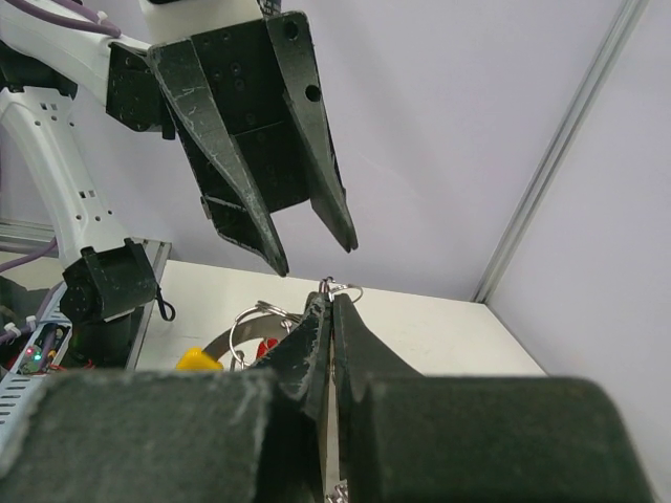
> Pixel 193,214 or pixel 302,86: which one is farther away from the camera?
pixel 193,214
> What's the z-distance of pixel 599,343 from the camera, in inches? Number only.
27.7
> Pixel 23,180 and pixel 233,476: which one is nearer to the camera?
pixel 233,476
